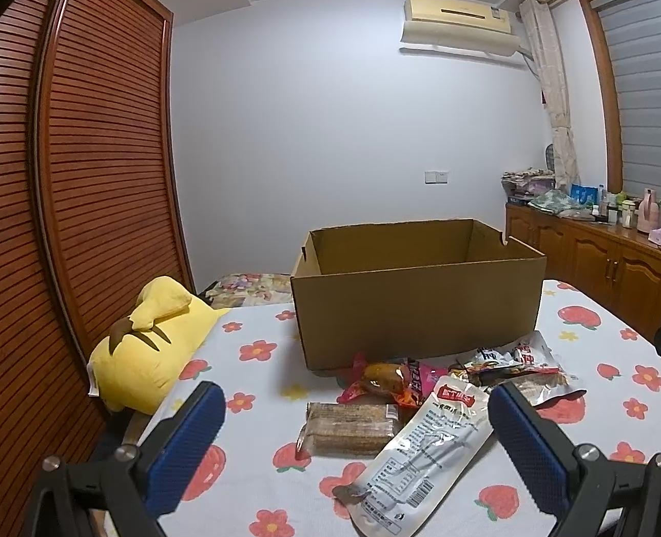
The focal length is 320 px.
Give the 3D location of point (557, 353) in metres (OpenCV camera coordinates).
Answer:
(0.293, 0.106, 0.322)

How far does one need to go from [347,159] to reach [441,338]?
6.349 feet

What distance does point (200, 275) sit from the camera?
2350 millimetres

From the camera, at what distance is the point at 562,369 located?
288 millimetres

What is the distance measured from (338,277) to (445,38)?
2275 millimetres

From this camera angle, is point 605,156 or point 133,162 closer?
point 133,162

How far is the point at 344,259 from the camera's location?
563 mm

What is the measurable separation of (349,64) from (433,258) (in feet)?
6.37

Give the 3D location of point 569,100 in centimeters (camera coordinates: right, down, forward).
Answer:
(166.5, -126.9, 153.4)

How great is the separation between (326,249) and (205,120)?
6.564ft

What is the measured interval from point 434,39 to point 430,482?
2434 millimetres

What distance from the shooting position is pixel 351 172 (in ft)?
6.97

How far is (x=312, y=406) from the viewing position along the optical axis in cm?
29.0

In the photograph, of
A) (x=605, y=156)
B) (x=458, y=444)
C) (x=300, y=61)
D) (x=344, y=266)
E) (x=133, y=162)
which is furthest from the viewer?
(x=300, y=61)

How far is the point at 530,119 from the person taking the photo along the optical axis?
6.347 ft

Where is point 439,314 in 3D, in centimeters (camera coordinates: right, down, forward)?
(12.3, 5.1, 34.1)

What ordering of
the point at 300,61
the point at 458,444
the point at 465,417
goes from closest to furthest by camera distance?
the point at 458,444, the point at 465,417, the point at 300,61

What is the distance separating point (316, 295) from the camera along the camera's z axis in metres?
0.34

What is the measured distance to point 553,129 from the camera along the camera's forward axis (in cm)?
164.7

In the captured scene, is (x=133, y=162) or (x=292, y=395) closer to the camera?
(x=292, y=395)

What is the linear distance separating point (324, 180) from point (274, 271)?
0.76m

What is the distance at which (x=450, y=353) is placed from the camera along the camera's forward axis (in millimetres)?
363

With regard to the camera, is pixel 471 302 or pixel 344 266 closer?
pixel 471 302
